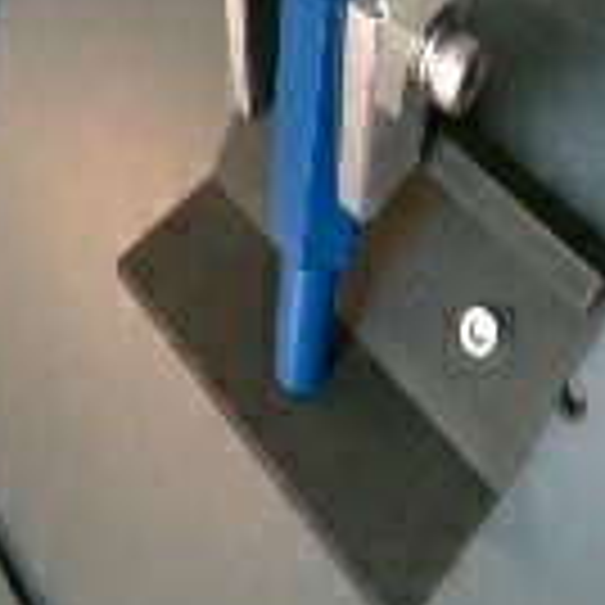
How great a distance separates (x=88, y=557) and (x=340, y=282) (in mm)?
154

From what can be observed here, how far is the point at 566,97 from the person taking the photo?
7.26 inches

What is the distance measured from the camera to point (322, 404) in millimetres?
203

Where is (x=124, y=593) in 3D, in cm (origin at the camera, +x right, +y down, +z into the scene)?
(-7.2, 8.8, 28.4)

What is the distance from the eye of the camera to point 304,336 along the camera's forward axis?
19.0cm

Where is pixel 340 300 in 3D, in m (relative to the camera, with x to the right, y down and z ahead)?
(0.012, -0.001, 0.216)

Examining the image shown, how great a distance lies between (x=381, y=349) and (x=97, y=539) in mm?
149

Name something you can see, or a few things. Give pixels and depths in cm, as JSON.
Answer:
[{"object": "fixture", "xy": [399, 422], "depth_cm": 20.2}]

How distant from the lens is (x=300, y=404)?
0.203m

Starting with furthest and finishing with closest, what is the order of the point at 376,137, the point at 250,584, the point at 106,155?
1. the point at 106,155
2. the point at 250,584
3. the point at 376,137

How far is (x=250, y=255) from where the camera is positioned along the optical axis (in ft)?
0.738

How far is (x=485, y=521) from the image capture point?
0.667 feet

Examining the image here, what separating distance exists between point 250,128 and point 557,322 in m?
0.106

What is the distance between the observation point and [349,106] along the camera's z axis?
0.125m

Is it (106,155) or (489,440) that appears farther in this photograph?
(106,155)

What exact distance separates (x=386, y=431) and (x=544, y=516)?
0.046 m

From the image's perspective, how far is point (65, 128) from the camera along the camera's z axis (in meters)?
0.286

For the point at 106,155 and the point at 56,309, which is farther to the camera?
the point at 56,309
